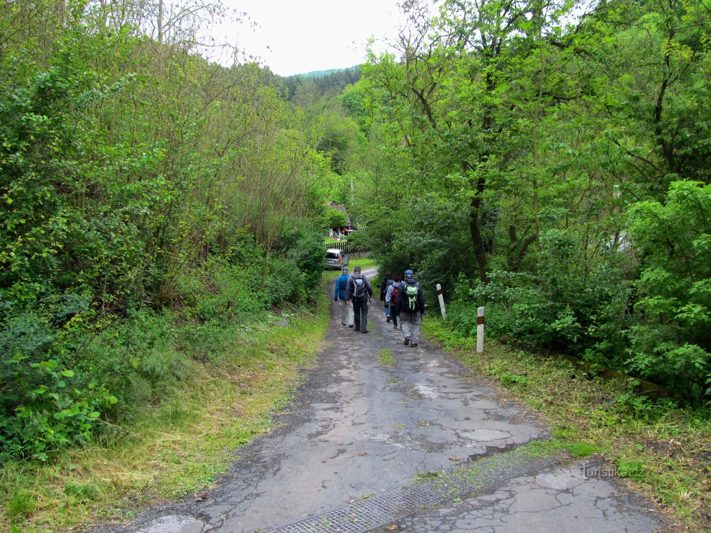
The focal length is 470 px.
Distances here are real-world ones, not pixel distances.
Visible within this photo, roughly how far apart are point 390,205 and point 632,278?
18779 millimetres

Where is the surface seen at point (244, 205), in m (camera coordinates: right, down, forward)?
(-3.45, -1.90, 14.67)

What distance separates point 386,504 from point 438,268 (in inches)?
543

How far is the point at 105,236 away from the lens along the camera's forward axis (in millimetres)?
6547

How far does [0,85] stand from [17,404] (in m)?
3.68

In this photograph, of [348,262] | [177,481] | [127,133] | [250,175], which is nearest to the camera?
[177,481]

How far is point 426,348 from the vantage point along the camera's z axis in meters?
11.2

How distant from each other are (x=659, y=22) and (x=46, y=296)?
11231 millimetres

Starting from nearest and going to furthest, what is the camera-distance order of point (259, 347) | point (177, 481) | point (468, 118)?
point (177, 481), point (259, 347), point (468, 118)

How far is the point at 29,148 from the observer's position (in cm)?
570

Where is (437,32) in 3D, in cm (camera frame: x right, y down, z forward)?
(244, -698, 1406)

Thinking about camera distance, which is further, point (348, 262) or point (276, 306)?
point (348, 262)

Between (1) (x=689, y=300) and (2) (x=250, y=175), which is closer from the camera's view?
(1) (x=689, y=300)

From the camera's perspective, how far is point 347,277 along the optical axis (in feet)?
47.6

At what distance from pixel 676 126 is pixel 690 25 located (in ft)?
6.60

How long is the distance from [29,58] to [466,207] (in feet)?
31.3

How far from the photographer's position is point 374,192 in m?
28.3

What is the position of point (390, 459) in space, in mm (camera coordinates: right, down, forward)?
(341, 1902, 4633)

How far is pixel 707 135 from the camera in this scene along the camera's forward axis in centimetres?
780

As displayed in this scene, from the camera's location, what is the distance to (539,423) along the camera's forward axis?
5.70m

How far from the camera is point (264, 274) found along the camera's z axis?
14078 mm

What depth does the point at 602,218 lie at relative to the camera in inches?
398

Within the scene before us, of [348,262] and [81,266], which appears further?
[348,262]
